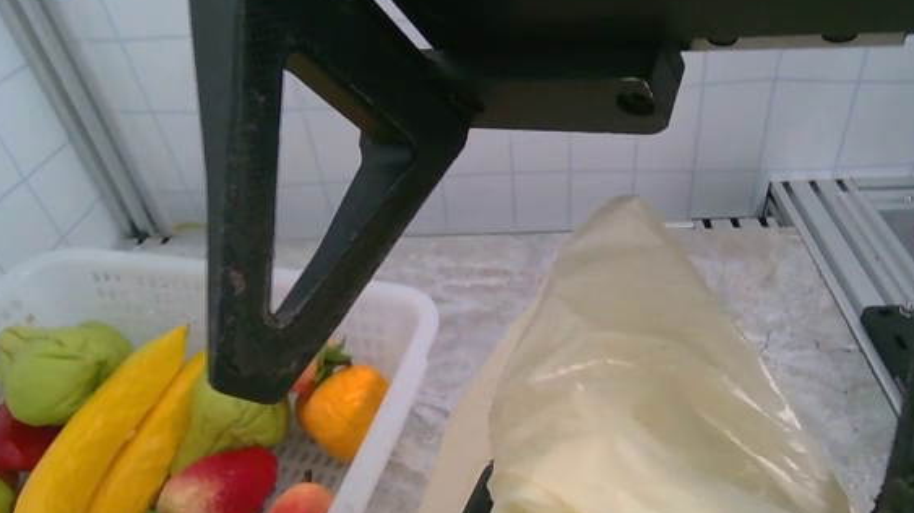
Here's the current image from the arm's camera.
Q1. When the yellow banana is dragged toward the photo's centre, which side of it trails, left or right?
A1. left

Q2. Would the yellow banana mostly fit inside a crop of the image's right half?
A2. no

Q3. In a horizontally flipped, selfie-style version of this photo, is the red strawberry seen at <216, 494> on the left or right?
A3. right

